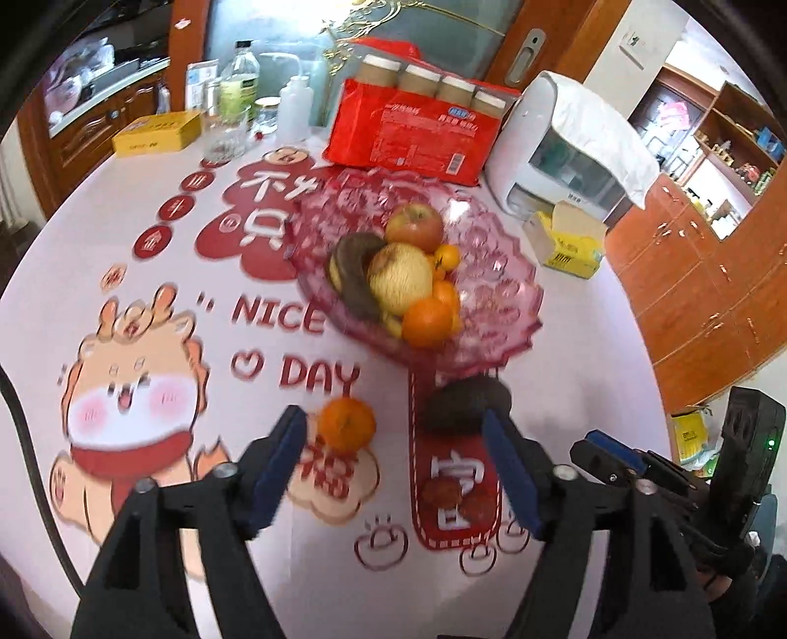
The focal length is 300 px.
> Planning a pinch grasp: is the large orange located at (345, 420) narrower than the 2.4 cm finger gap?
No
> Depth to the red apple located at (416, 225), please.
Looks like 31.2 cm.
